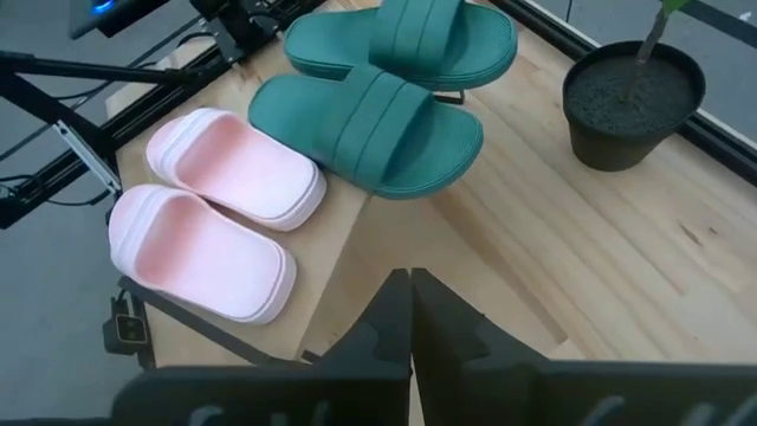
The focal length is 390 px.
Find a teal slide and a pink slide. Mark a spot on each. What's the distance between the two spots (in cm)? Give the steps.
Teal slide: pixel (442, 42), depth ≈ 35.2 cm
Pink slide: pixel (185, 250), depth ≈ 37.1 cm
Difference in the image plane ≈ 31.3 cm
Depth difference = 37.1 − 35.2 = 1.9 cm
Total distance = √(difference in the image plane² + depth difference²) = √(31.3² + 1.9²) = 31.4 cm
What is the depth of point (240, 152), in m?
0.404
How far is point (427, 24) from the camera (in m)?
0.358
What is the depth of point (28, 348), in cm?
172.4
